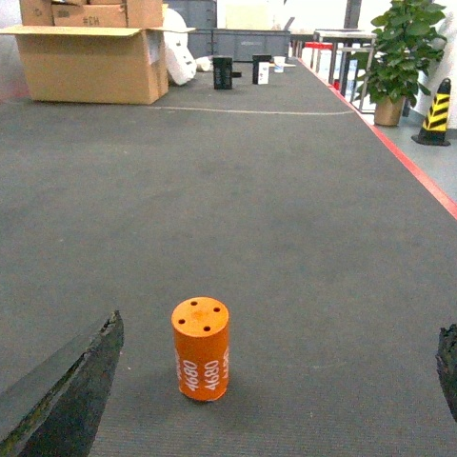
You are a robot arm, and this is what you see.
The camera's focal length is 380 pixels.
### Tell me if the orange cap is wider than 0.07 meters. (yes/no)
no

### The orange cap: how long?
~0.089 meters

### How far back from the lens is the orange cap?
~0.288 meters

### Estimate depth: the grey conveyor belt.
~0.734 meters

